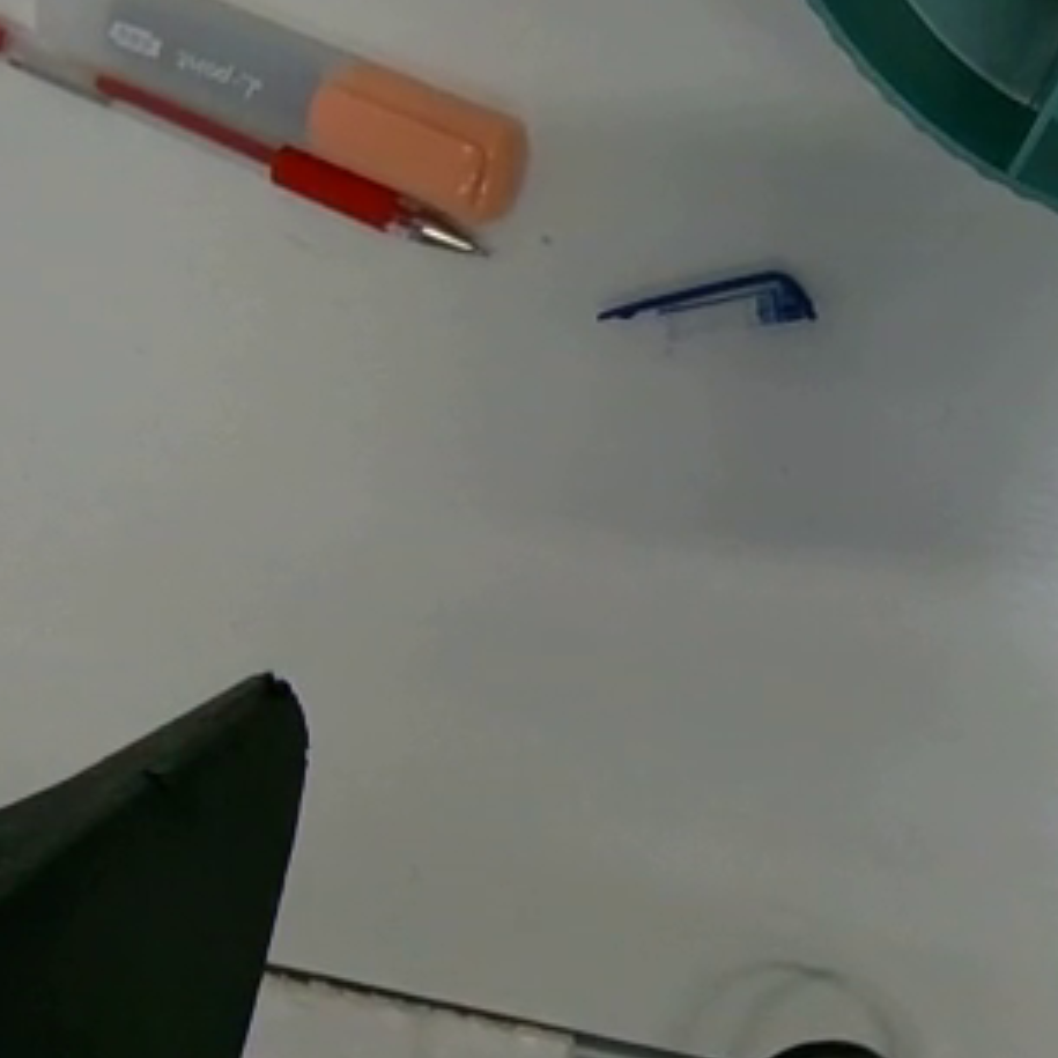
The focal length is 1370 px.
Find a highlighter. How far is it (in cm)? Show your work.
Position in the image: (189, 46)
Opposite edges: (256, 136), (298, 33)
Size in pixels = √((298 - 256)² + (136 - 33)²) = 111 px
Actual size ≈ 2.6 cm
Depth = focal length · actual size / size in pixels = 1370 · 2.6 / 111 = 32.1 cm
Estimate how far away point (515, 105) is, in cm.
30.5
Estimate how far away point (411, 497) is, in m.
0.350
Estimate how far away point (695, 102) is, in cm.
29.6
